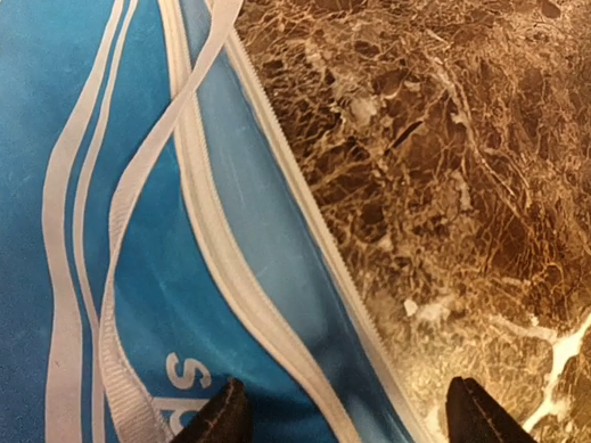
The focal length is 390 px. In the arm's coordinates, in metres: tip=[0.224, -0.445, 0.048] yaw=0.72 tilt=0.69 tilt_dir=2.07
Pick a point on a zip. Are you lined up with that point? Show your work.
Zip: pixel (375, 349)
Spot straight below the gripper: (333, 376)
Offset right in the picture ≈ 0.016 m
Offset up in the picture ≈ 0.009 m
Picture right, in the arm's axes = (cos(yaw), sin(yaw)) = (cos(0.72), sin(0.72)) = (0.752, 0.659)
Picture up, in the arm's axes = (-sin(yaw), cos(yaw)) = (-0.659, 0.752)
Move = offset right × picture right + offset up × picture up = 0.016 × (0.752, 0.659) + 0.009 × (-0.659, 0.752) = (0.006, 0.017) m
Target = tip + move = (0.224, -0.445) + (0.006, 0.017) = (0.230, -0.428) m
Distance to move = √(0.006² + 0.017²) = 0.018 m
Lined up (within 0.02 m)? 0.018 < 0.02, so yes
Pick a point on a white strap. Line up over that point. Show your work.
White strap: pixel (141, 428)
Spot straight below the gripper: (333, 376)
Offset right in the picture ≈ -0.061 m
Offset up in the picture ≈ -0.017 m
Picture right, in the arm's axes = (cos(yaw), sin(yaw)) = (cos(0.72), sin(0.72)) = (0.752, 0.659)
Picture up, in the arm's axes = (-sin(yaw), cos(yaw)) = (-0.659, 0.752)
Move = offset right × picture right + offset up × picture up = -0.061 × (0.752, 0.659) + (-0.017) × (-0.659, 0.752) = (-0.035, -0.053) m
Target = tip + move = (0.224, -0.445) + (-0.035, -0.053) = (0.189, -0.498) m
Distance to move = √((-0.035)² + (-0.053)²) = 0.064 m
Already lined up (within 0.02 m)? 0.064 ≥ 0.02, so no
